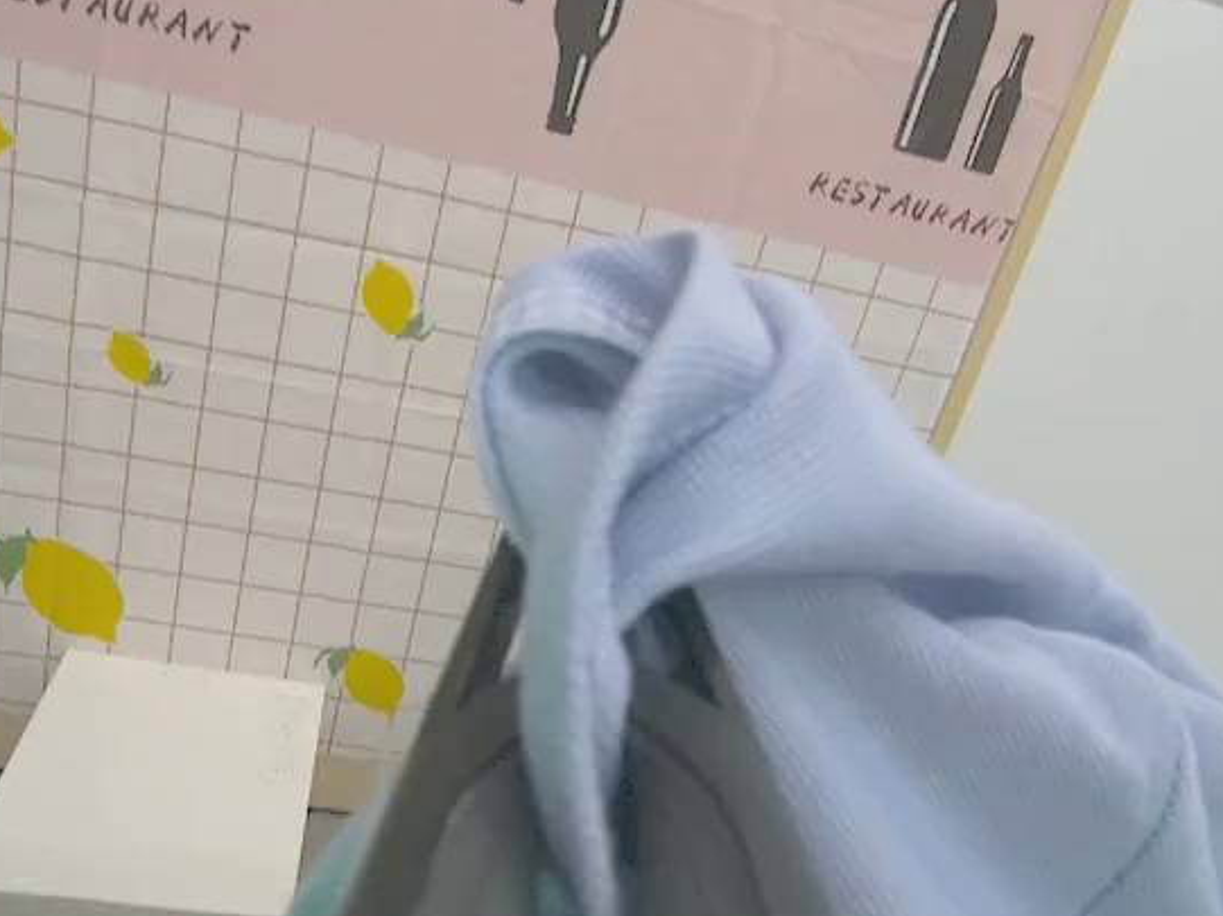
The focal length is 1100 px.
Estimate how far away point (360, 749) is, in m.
0.98
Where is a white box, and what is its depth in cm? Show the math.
Position in the image: (152, 781)
Opposite edges: (11, 759), (303, 819)
Apparent size = √((303 − 11)² + (819 − 759)²) = 298 px
True size ≈ 21.7 cm
Distance = focal length × true size ÷ apparent size = 1100 × 21.7 ÷ 298 = 80.1 cm
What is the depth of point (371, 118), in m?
0.77
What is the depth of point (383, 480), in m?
0.88
